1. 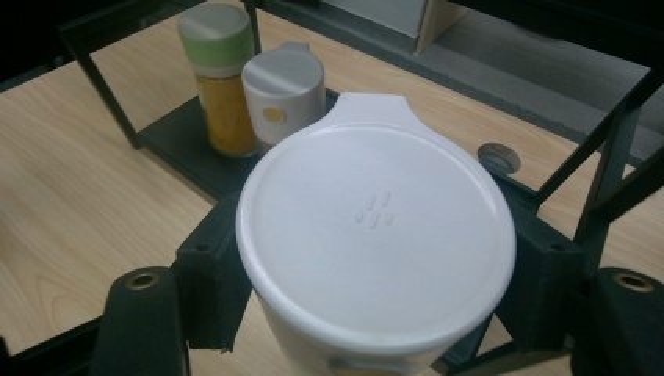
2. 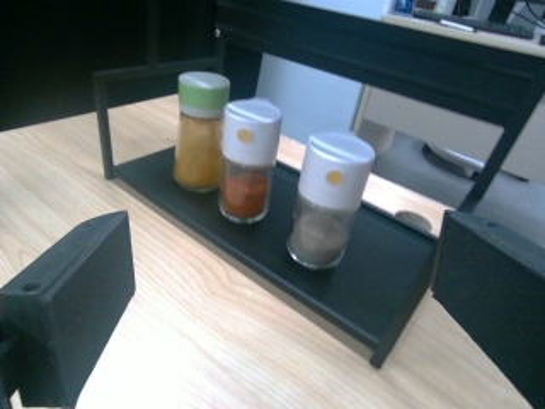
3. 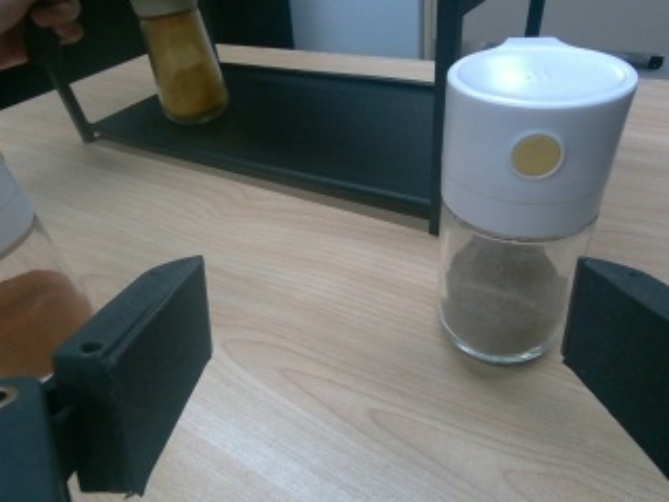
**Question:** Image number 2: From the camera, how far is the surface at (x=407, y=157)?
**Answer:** 233.0 centimeters.

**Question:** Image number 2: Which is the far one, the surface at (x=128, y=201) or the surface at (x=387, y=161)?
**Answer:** The surface at (x=387, y=161).

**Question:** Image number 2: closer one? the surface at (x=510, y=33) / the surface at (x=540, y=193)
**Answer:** The surface at (x=510, y=33).

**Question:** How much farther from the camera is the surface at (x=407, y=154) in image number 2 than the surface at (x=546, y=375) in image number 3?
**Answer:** 215.7 centimeters.

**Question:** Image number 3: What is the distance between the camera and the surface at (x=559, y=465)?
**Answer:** 17.7 centimeters.

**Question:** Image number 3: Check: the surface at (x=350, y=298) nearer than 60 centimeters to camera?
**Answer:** Yep.

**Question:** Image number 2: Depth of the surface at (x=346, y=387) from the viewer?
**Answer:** 28.3 centimeters.

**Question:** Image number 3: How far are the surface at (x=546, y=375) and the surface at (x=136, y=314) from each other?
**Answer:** 19.5 centimeters.

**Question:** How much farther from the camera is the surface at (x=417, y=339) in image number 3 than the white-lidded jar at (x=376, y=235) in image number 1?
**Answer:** 16.0 centimeters.

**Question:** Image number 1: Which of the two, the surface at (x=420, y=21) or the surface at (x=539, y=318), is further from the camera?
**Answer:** The surface at (x=420, y=21).

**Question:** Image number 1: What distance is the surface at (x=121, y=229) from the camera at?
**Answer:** 35.5 centimeters.

